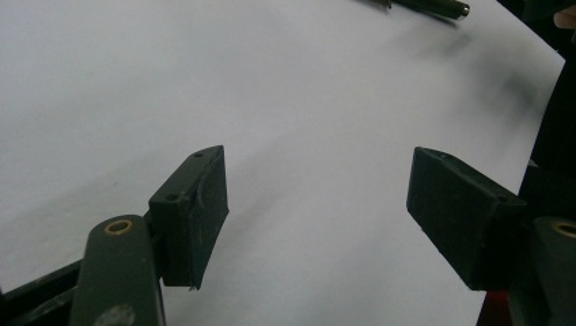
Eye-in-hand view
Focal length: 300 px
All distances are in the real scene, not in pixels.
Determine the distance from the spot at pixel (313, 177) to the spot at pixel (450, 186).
It comes to 9.9 cm.
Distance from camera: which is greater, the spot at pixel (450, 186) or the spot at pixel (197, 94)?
That would be the spot at pixel (197, 94).
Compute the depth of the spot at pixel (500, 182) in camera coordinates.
It's 24.7 cm away.
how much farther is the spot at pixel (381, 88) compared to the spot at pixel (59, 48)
Around 8.8 cm deeper.
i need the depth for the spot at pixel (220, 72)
It's 19.0 cm away.
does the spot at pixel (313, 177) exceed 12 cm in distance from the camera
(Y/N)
Y
